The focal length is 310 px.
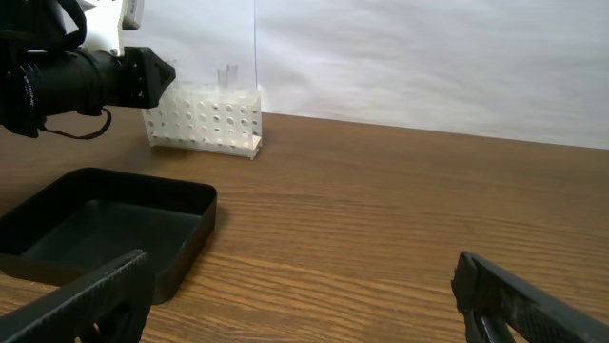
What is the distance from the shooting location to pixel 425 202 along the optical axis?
0.422 meters

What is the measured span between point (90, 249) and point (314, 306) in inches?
9.42

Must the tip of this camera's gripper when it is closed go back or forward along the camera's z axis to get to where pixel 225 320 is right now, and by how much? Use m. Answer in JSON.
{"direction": "forward", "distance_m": 0.167}

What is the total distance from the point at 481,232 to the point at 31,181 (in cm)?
59.0

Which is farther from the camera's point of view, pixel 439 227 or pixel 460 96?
pixel 460 96

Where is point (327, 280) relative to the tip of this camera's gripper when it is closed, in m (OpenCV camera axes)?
(0.024, 0.074, 0.207)

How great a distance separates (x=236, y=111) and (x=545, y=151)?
21.87 inches

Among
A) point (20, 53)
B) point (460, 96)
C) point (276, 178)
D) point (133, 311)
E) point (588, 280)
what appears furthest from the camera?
point (460, 96)

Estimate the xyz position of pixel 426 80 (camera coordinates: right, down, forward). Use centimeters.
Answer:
(22.8, -17.3, 57.3)

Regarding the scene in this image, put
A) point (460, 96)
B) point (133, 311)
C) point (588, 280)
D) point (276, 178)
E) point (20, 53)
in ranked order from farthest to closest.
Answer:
point (460, 96) > point (276, 178) > point (588, 280) > point (20, 53) > point (133, 311)

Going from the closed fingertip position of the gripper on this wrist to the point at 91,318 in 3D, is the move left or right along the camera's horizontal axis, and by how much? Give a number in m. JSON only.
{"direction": "left", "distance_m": 0.050}

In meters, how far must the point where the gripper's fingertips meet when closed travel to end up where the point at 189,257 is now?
0.235

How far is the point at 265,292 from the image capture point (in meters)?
0.292

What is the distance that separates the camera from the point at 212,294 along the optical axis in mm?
287

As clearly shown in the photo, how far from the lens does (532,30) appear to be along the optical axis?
505 millimetres

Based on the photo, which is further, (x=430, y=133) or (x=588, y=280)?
(x=430, y=133)

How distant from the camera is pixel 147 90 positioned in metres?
0.353

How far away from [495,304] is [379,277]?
24.5 centimetres

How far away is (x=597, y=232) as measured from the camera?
38.7cm

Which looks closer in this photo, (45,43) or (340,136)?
(45,43)

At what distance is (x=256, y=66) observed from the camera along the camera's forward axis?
610mm

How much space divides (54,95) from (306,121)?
0.420m

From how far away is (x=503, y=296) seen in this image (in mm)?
76

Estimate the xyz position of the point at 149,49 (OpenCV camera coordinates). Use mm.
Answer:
(-173, -142, 350)

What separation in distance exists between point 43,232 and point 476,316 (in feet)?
1.341

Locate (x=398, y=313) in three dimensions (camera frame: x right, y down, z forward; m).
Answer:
(0.086, 0.125, 0.279)

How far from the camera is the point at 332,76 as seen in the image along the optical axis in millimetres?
597
